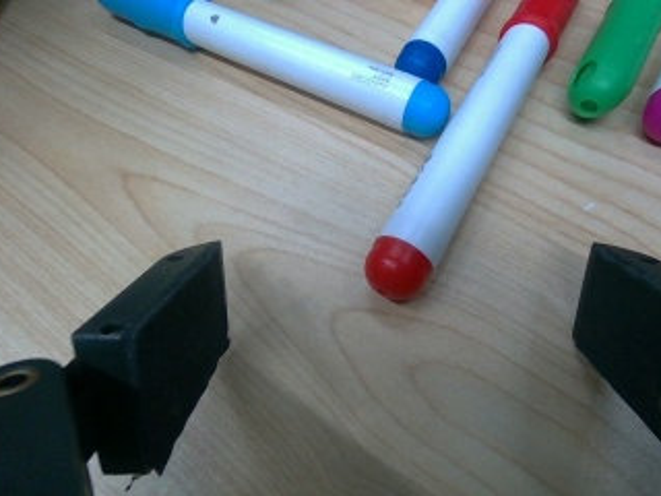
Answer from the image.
Question: Roughly how far is the spot at pixel (381, 166) from the spot at pixel (469, 294) in the actual scene?
(1) 6.9 cm
(2) 10.9 cm
(3) 2.8 cm
(4) 4.4 cm
Answer: 4

Question: How far from the spot at pixel (11, 100) is the spot at pixel (583, 71)?
(1) 37.7 cm
(2) 18.0 cm
(3) 8.6 cm
Answer: 2

Question: What is the depth value of the spot at pixel (11, 100)?
(1) 15.5 cm
(2) 10.6 cm
Answer: 1

